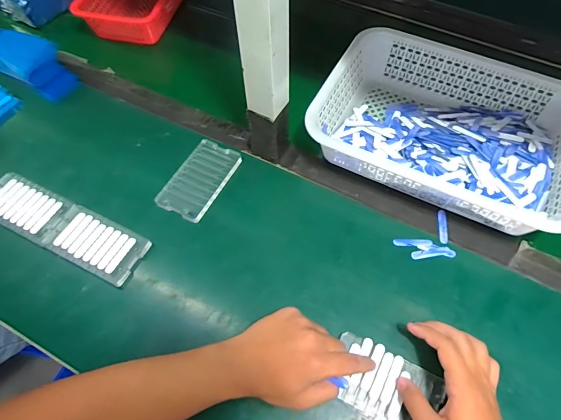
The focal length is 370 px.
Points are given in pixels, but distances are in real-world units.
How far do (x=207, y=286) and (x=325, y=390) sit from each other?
0.618 feet

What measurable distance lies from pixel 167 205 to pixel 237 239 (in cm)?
10.9

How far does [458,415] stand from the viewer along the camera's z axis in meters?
0.328

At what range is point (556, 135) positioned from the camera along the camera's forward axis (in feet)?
1.737

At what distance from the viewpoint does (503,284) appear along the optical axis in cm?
44.9

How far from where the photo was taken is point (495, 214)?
45.1cm

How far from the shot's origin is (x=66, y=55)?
0.641 metres

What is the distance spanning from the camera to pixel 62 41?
2.447ft

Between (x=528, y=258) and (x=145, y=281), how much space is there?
48.8 cm

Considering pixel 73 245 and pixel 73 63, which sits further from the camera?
pixel 73 63

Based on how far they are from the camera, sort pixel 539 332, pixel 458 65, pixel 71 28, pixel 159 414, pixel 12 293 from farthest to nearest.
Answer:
1. pixel 71 28
2. pixel 458 65
3. pixel 12 293
4. pixel 539 332
5. pixel 159 414

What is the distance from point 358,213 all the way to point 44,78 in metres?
0.541

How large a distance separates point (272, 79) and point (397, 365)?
1.143 feet

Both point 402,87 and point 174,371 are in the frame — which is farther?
point 402,87

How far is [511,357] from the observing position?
1.336ft

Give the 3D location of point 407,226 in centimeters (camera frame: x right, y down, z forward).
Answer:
(17.4, 2.2, 49.4)

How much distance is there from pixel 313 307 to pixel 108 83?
51.6 cm

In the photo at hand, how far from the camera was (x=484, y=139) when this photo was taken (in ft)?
1.734

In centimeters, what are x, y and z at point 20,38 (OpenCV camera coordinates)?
(-42.3, -28.2, 63.3)

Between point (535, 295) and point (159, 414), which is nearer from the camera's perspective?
point (159, 414)

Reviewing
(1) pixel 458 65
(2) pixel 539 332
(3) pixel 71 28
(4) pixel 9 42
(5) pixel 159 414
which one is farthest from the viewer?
(3) pixel 71 28

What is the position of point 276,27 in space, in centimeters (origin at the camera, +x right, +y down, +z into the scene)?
(-0.3, -18.5, 37.5)

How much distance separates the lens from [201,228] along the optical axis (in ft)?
1.667
